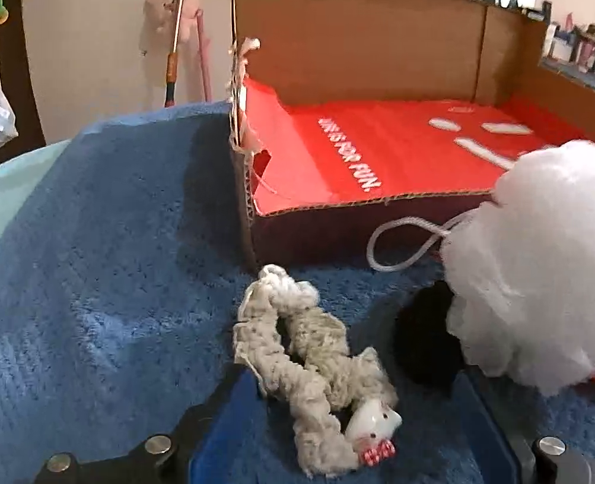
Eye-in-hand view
What is the distance between the point at (543, 202) and the open cardboard box at (356, 46), measured point to point? Roughly is fine. Tell me briefly.
Just about 33 centimeters.
Which is more close to camera, the open cardboard box at (356, 46) or the grey-white fabric scrunchie at (296, 367)? Answer in a sentence.
Pretty sure it's the grey-white fabric scrunchie.
For this image, determine the depth of the blue blanket at (77, 326). Roughly is fine. Answer in a sentence.
The camera is 15 centimeters from the blue blanket at (77, 326).
What's the range from the camera to the point at (543, 202)? Roughly is fine. Tell me briefly.
Maybe 9 centimeters.
What's the depth to the point at (516, 48)? Roughly is fine. Tell me briefly.
Close to 36 centimeters.
what is distance of the point at (356, 446) to the camera
Roughly is fine. Tell me briefly.
Somewhere near 10 centimeters.
Estimate the real-world distance between the grey-white fabric scrunchie at (296, 367) and the point at (499, 98). Roughly is fine. Answer in a sentence.
I get 45 centimeters.
